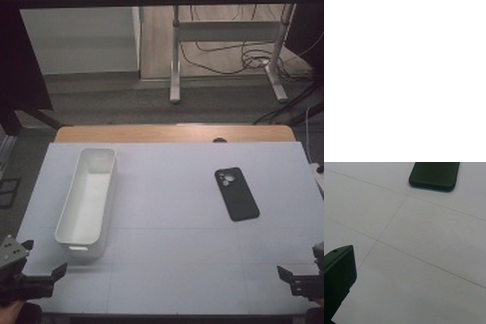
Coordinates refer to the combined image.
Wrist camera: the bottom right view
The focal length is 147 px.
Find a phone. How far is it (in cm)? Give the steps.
Location: (434, 175)
Endpoints: (409, 176), (456, 176)
Size in pixels = 456 − 409 = 47 px
Real size ≈ 8.0 cm
Depth = focal length × real size / size in pixels = 147 × 8.0 / 47 = 25.0 cm
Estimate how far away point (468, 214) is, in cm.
21.9
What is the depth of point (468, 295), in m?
0.168
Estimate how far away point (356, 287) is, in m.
0.182
